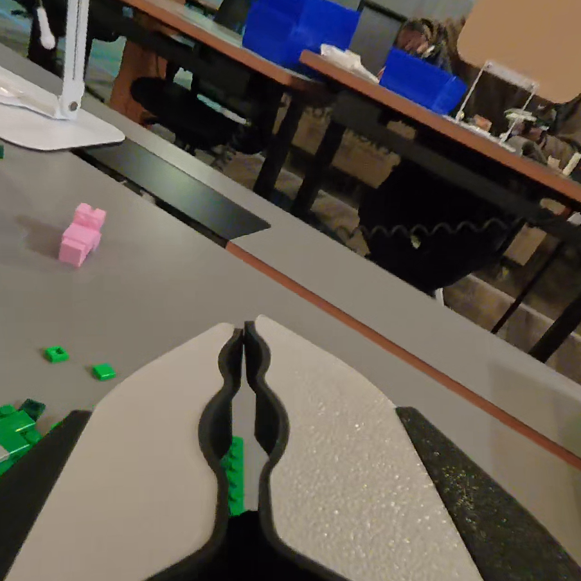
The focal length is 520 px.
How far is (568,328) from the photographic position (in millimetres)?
1818

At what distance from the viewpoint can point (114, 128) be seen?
0.565m

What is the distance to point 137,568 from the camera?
6.2cm

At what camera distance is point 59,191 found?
0.387m

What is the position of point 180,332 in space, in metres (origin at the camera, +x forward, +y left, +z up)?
(0.294, 0.064, -0.026)

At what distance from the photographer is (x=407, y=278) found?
2062 millimetres

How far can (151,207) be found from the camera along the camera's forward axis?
43.3 centimetres

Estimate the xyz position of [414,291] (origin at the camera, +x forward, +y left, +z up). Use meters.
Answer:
(0.542, -0.124, -0.005)

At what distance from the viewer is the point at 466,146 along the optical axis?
63.39 inches

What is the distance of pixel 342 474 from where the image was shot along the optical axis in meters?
0.079

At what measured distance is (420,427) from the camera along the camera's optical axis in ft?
0.297
